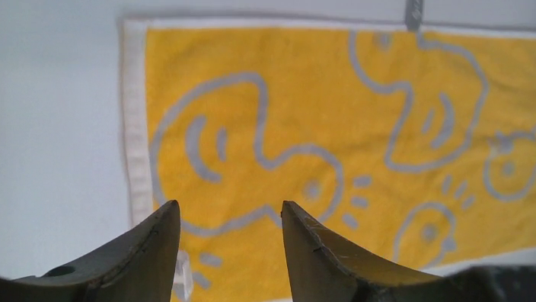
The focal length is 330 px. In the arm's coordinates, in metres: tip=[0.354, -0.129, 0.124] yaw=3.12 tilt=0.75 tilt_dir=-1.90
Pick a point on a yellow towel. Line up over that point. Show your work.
Yellow towel: pixel (385, 127)
Spot straight below the gripper: (193, 168)
Offset right in the picture ≈ 0.175 m
Offset up in the picture ≈ 0.029 m
Picture right, in the arm's axes = (cos(yaw), sin(yaw)) = (cos(3.12), sin(3.12)) = (-1.000, 0.022)
Picture up, in the arm's axes = (-sin(yaw), cos(yaw)) = (-0.022, -1.000)
Move = offset right × picture right + offset up × picture up = 0.175 × (-1.000, 0.022) + 0.029 × (-0.022, -1.000) = (-0.176, -0.025) m
Target = tip + move = (0.354, -0.129) + (-0.176, -0.025) = (0.178, -0.154) m
Length of the move = √((-0.176)² + (-0.025)²) = 0.178 m
Lined up already (within 0.02 m)? 0.178 ≥ 0.02, so no
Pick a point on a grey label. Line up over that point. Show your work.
Grey label: pixel (416, 19)
Spot straight below the gripper: (193, 168)
Offset right in the picture ≈ 0.198 m
Offset up in the picture ≈ 0.122 m
Picture right, in the arm's axes = (cos(yaw), sin(yaw)) = (cos(3.12), sin(3.12)) = (-1.000, 0.022)
Picture up, in the arm's axes = (-sin(yaw), cos(yaw)) = (-0.022, -1.000)
Move = offset right × picture right + offset up × picture up = 0.198 × (-1.000, 0.022) + 0.122 × (-0.022, -1.000) = (-0.201, -0.118) m
Target = tip + move = (0.354, -0.129) + (-0.201, -0.118) = (0.153, -0.247) m
Length of the move = √((-0.201)² + (-0.118)²) = 0.233 m
Lined up already (within 0.02 m)? 0.233 ≥ 0.02, so no
